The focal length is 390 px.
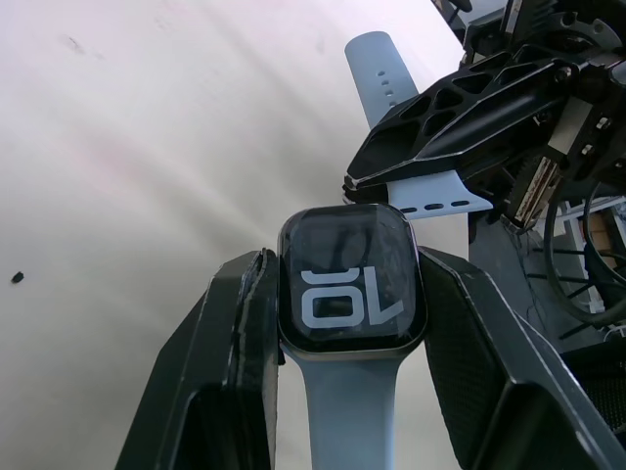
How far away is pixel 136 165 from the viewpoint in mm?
173

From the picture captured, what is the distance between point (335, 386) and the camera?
8.9 centimetres

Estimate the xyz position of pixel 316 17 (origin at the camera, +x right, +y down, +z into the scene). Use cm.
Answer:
(0.7, -19.3, 33.7)

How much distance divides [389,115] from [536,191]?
2.33 inches

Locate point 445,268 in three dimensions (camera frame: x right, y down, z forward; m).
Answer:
(0.028, 0.007, 0.080)

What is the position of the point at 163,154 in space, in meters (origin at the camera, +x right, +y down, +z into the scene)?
(-0.069, -0.039, 0.184)

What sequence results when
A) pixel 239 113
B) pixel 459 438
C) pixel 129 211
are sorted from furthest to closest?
pixel 239 113 > pixel 129 211 > pixel 459 438

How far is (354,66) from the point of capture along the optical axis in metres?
0.152

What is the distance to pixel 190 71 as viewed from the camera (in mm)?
217

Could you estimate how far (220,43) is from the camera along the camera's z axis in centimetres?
24.2

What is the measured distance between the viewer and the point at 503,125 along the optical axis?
0.108 meters

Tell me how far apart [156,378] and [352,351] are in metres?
0.039

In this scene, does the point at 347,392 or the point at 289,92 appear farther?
the point at 289,92

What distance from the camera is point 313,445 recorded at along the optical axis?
0.303 feet

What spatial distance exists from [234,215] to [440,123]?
118 mm

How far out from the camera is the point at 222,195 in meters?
0.196

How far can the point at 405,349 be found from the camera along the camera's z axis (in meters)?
0.082

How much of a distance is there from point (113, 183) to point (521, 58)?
6.24 inches

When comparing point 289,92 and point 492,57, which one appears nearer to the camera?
point 492,57

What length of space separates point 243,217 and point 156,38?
11.2cm

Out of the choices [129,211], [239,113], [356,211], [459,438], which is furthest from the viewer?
[239,113]

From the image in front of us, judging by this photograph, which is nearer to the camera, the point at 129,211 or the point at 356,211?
the point at 356,211
